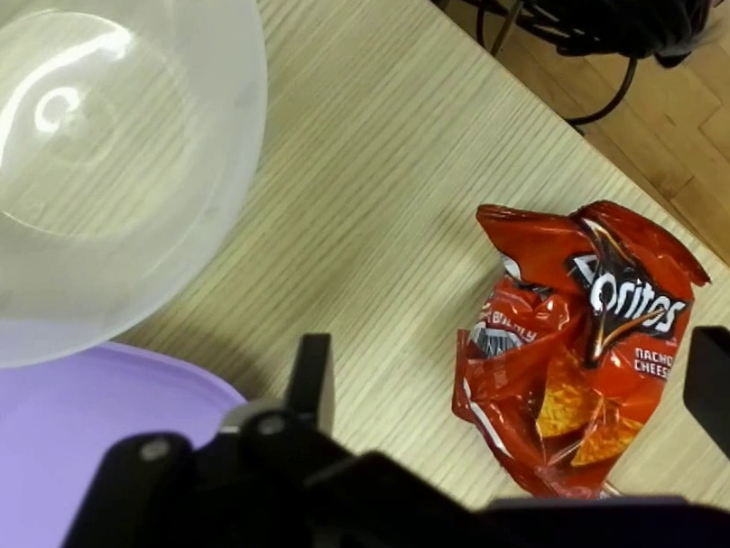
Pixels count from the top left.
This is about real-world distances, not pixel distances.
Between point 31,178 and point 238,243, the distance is 4in.
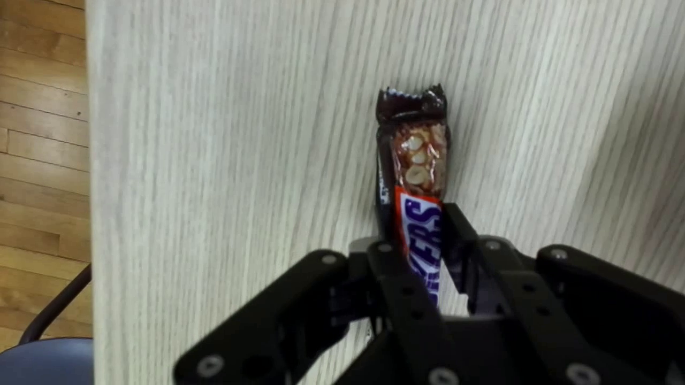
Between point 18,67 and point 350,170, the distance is 36in.
